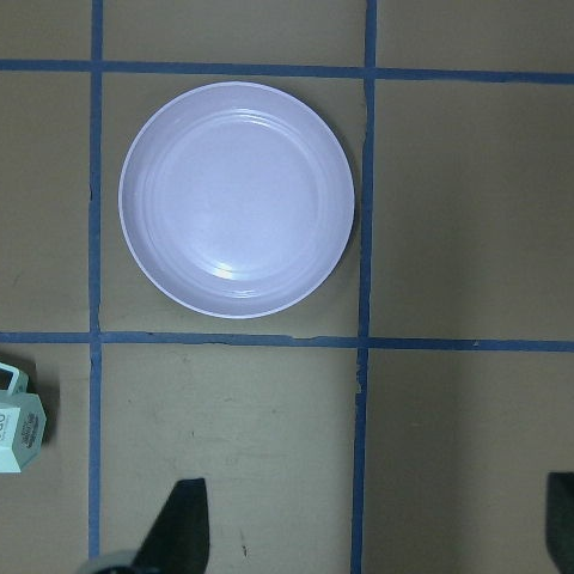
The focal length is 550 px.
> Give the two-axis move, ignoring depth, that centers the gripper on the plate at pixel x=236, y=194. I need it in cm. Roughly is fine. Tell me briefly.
Roughly 10 centimetres to the left and 10 centimetres up.
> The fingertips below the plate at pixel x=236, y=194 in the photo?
Yes.
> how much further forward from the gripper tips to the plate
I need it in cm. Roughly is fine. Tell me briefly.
Approx. 35 centimetres.
